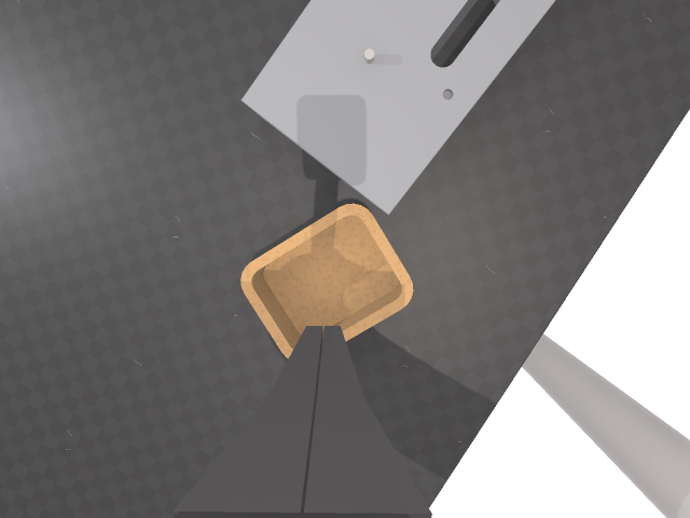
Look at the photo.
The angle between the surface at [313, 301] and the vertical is 90°.
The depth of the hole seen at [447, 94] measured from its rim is 0.4cm.
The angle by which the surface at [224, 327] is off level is 0°.
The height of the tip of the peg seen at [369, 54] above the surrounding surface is 0.8cm.
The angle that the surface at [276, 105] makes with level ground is 0°.
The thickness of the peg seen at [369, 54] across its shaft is 0.6cm.
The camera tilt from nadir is 7°.
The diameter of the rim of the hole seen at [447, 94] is 0.6cm.
